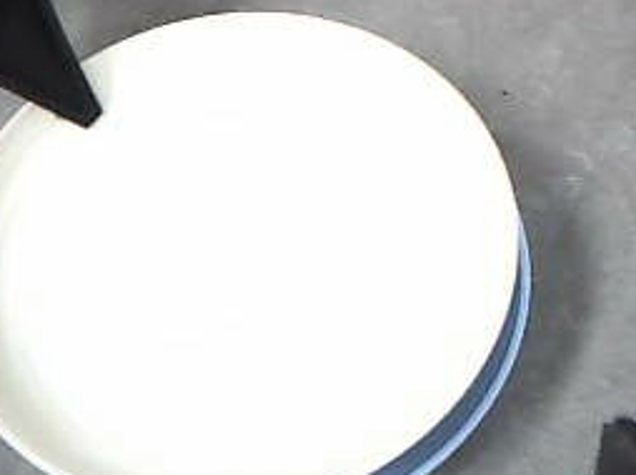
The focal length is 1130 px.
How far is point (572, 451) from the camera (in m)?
0.39
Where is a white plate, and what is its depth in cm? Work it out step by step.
Pixel: (221, 296)
Edge pixels: (5, 436), (460, 95)
Size in pixels = sqrt((460 - 5)**2 + (436 - 95)**2) = 569 px
Real size ~ 20.0 cm
Distance from the camera = focal length * real size / size in pixels = 1130 * 20.0 / 569 = 39.7 cm
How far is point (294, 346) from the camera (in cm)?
40.4
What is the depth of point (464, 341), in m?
0.37
